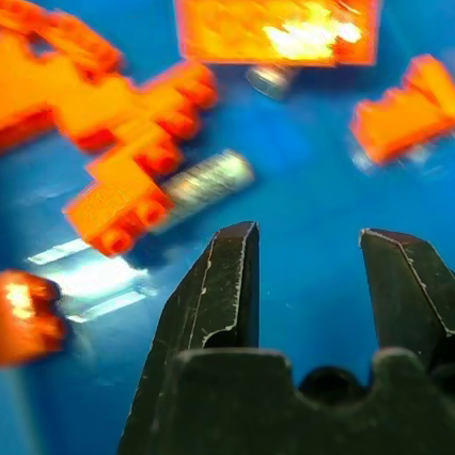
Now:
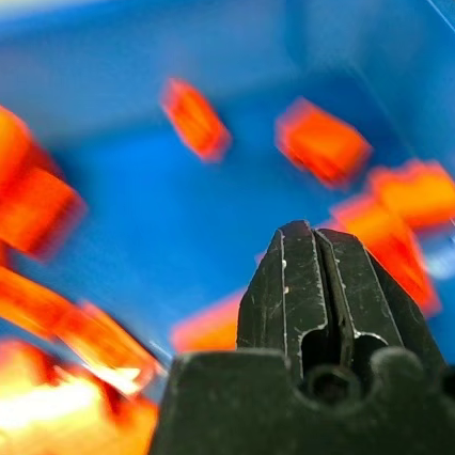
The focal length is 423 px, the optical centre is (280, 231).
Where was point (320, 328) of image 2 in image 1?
on the gripper
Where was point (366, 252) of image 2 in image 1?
on the gripper
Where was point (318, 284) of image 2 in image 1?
on the gripper
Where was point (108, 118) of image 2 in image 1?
out of view
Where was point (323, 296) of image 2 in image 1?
on the gripper
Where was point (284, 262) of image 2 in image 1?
on the gripper
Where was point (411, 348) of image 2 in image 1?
on the gripper
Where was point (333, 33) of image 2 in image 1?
out of view
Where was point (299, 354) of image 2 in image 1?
on the gripper
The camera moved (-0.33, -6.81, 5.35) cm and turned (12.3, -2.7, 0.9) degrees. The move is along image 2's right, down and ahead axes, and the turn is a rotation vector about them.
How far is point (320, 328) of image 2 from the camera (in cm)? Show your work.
Match in image 1: it moves with the camera, so can't triangulate
Depth by eye: about 6.4 cm
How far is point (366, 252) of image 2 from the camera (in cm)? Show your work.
Match in image 1: it moves with the camera, so can't triangulate
Depth by eye: about 8.2 cm
